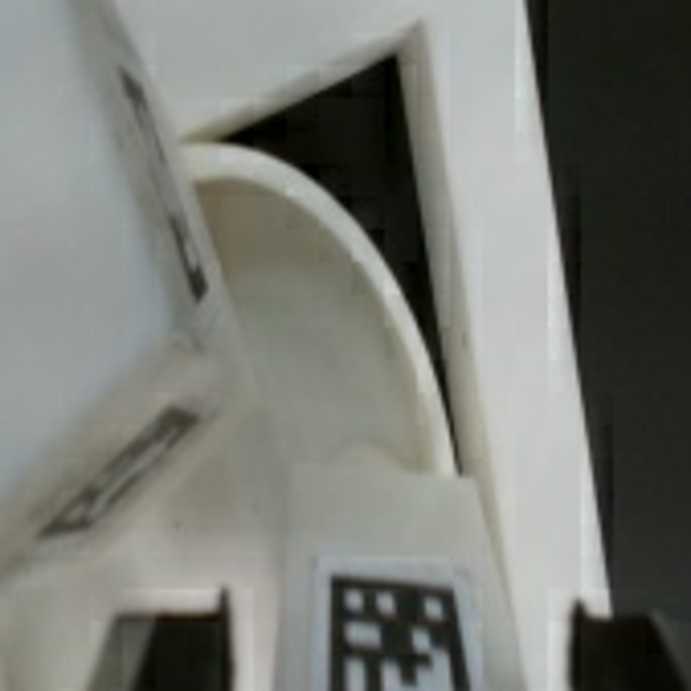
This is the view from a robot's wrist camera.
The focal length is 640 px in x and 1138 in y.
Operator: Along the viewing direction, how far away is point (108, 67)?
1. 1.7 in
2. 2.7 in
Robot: 2
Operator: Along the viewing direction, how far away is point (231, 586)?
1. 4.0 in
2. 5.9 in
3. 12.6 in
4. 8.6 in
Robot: 2
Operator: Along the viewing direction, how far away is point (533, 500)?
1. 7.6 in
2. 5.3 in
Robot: 2
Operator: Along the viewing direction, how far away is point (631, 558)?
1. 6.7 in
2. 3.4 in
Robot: 1
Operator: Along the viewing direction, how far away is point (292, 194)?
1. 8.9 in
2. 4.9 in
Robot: 2
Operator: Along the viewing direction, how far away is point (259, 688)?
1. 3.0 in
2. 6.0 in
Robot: 2
